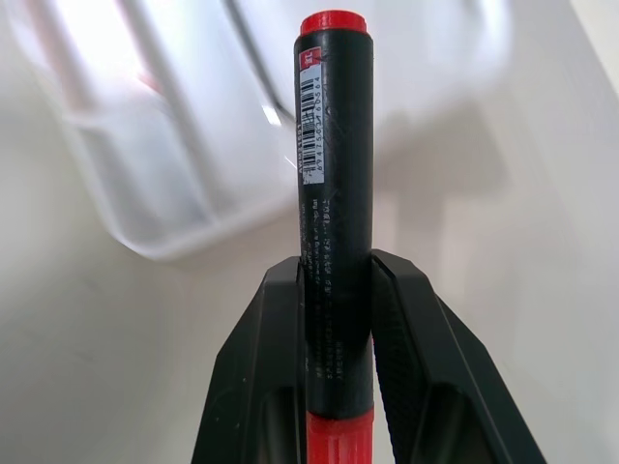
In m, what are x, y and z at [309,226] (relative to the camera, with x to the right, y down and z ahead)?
(0.001, -0.001, 0.090)

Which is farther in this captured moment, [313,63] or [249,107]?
[249,107]

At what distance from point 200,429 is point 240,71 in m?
0.159

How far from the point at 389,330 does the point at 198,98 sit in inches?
5.62

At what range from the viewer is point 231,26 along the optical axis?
17.6cm

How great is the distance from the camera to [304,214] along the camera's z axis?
9.1 cm

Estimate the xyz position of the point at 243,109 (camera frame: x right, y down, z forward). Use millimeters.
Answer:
(-28, -56, 174)

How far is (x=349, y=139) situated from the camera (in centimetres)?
8.6

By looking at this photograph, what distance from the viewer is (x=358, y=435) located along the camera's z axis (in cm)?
9.4

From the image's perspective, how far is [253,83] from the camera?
175 millimetres

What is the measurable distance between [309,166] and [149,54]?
127 millimetres

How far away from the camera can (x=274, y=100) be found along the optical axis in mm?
175

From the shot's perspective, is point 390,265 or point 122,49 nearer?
point 390,265

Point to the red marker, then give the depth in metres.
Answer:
[334,192], 0.086 metres

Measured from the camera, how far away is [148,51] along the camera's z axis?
6.74 inches

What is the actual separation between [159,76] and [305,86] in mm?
113

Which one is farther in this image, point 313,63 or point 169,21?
point 169,21

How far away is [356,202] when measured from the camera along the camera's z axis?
87 millimetres
